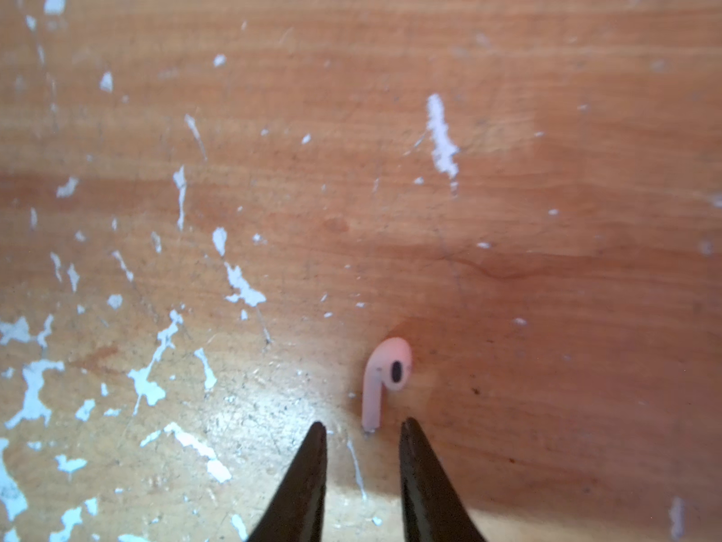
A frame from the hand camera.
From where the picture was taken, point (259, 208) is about 11.7 centimetres away.
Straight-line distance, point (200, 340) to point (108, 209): 6.5 centimetres.
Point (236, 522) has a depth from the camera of 12.0 centimetres.
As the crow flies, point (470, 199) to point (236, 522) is 14.4 centimetres.
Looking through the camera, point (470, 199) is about 10.6 centimetres away.
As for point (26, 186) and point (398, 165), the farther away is point (26, 186).
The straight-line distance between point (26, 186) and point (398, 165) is 16.0 centimetres.
